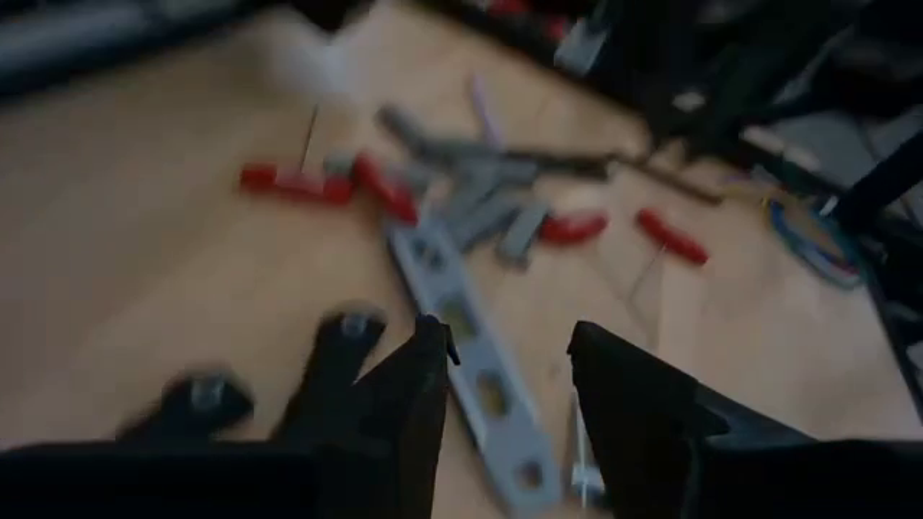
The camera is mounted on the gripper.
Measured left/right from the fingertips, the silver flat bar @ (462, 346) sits 1.2cm to the left.
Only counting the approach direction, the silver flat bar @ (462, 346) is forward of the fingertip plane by 15.8cm.
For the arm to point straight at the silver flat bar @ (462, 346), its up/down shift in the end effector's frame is 9.1cm down.
